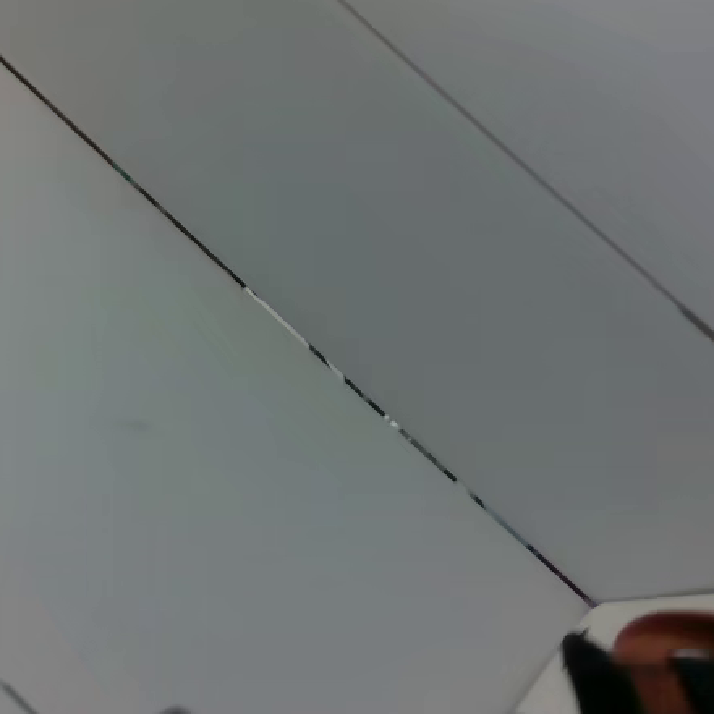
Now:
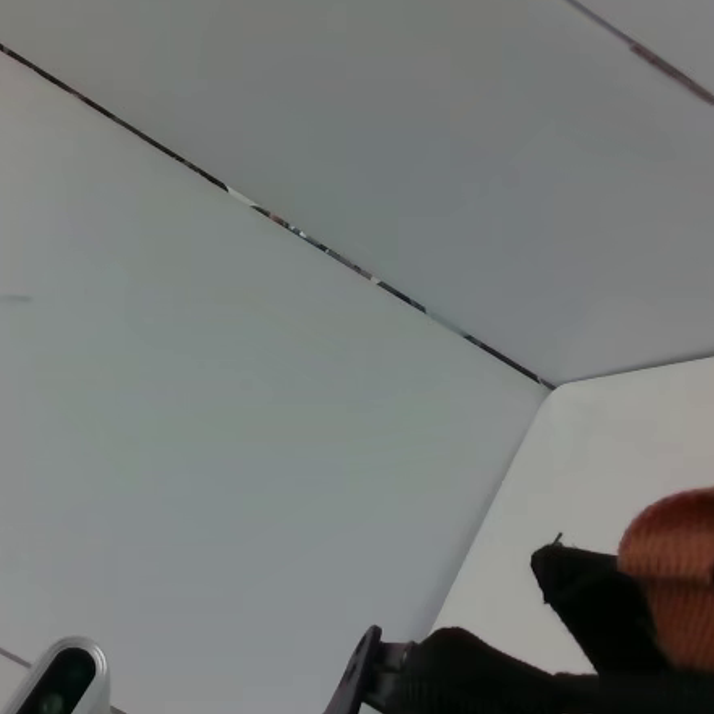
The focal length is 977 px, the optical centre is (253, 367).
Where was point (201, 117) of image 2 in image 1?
[326, 306]
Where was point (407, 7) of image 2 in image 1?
[510, 248]
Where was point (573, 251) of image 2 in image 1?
[623, 473]
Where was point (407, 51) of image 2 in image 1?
[505, 281]
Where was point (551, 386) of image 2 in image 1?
[593, 603]
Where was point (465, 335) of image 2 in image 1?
[521, 540]
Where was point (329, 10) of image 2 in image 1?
[448, 240]
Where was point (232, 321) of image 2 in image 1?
[316, 482]
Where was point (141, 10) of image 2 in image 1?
[299, 215]
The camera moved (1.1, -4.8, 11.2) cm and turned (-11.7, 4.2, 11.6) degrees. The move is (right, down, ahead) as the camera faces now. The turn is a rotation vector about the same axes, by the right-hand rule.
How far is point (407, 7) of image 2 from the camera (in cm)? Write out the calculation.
In image 1: (510, 248)
Lens distortion: small
Without the rotation = (510, 248) rotated by (11.7, -4.2, -11.6) degrees = (396, -3)
Parallax in x = 396 - 407 = -11 px
Pixels from centre = 396 - 253 = 143 px
Depth = (focal length × move right - pixels from centre × move ahead) / parallax = (977 × 1.1 - 143 × 11.2) / (-11) = (1074.7 - 1601.6) / (-11) = -526.9 / (-11) = 47.9 cm
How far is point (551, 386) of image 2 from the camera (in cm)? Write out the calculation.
In image 1: (593, 603)
Lens distortion: small
Without the rotation = (593, 603) rotated by (11.7, -4.2, -11.6) degrees = (528, 335)
Parallax in y = 335 - 386 = -51 px
Pixels from centre = 335 - 367 = -32 px
Depth = (focal length × move down - pixels from centre × move ahead) / parallax = (977 × (-4.8) - (-32) × 11.2) / (-51) = (-4689.6 - (-358.4)) / (-51) = -4331.2 / (-51) = 84.9 cm
